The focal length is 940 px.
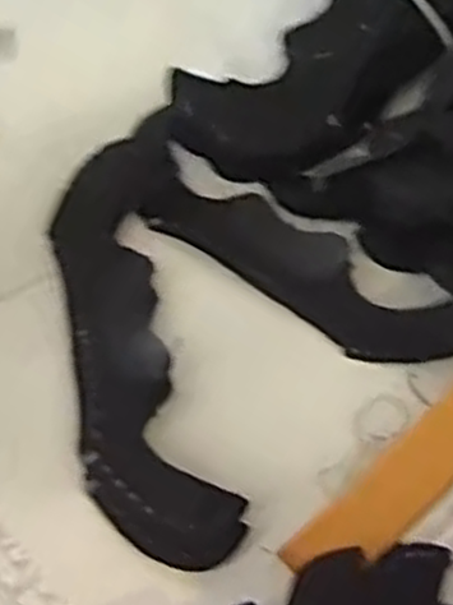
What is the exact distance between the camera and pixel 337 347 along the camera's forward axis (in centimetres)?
49.8

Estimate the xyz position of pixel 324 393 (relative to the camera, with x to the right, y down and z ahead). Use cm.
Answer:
(5.1, 4.7, 48.4)

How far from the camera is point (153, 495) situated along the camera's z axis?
1.376 ft

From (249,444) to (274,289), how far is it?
0.092 m

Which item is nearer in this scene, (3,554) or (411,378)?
(3,554)

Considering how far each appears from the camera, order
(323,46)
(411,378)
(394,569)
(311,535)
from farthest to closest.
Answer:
(323,46) → (411,378) → (311,535) → (394,569)

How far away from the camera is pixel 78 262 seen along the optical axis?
0.503 meters

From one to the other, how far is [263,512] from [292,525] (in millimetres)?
15

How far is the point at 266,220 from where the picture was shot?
0.518 meters

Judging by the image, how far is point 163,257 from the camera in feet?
1.680

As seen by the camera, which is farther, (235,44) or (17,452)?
(235,44)

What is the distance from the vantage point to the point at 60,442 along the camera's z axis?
1.479ft

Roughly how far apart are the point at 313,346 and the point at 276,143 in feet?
0.411

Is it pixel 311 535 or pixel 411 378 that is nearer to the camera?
pixel 311 535

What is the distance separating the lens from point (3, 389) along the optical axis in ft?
1.518

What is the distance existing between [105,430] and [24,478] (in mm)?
45

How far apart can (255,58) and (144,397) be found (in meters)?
0.243

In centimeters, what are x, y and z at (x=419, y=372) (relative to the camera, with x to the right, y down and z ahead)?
(10.0, 3.6, 48.9)

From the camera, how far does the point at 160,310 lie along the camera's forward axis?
0.495 meters

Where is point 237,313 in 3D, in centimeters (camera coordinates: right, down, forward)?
(0.6, 0.6, 50.3)

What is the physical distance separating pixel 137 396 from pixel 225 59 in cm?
24.0

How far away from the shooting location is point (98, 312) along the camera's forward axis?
0.480 meters

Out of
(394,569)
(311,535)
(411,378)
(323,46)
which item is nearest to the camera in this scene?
(394,569)
